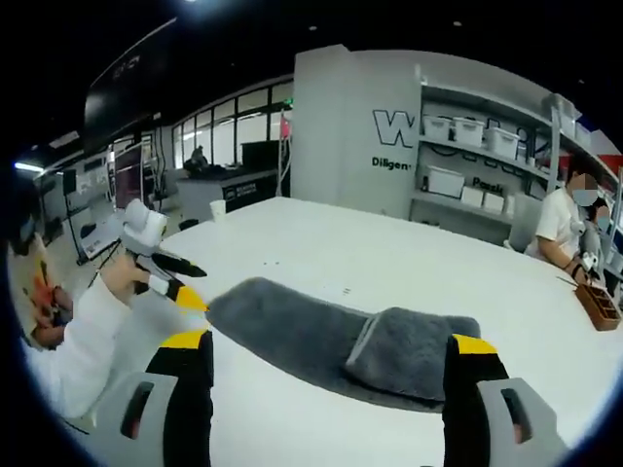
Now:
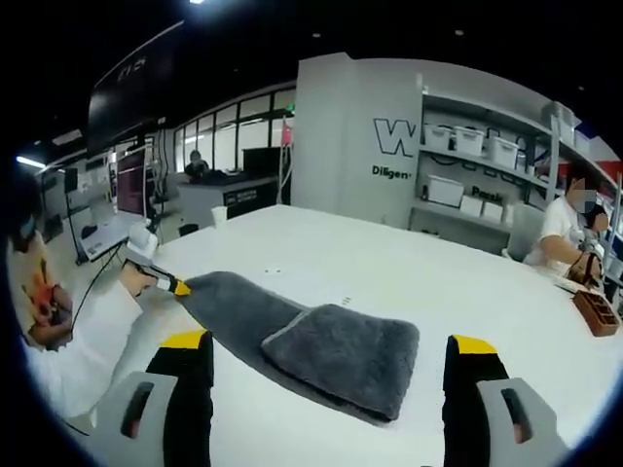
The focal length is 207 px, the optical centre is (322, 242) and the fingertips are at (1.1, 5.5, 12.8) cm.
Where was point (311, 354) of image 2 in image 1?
[322, 348]
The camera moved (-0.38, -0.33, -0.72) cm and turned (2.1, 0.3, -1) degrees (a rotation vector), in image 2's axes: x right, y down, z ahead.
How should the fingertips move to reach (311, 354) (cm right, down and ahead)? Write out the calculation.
In image 1: (322, 348)
Lens distortion: too large to triangulate
Depth by eye ≈ 28.9 cm
Right of the camera ≈ -1.7 cm
Down from the camera ≈ 17.5 cm
From the fingertips = (right, down, depth) - fingertips = (-1.7, 17.5, 28.9) - (1.1, 5.5, 12.8) = (-2.8, 12.0, 16.1) cm
Is that point where the fingertips would close? no
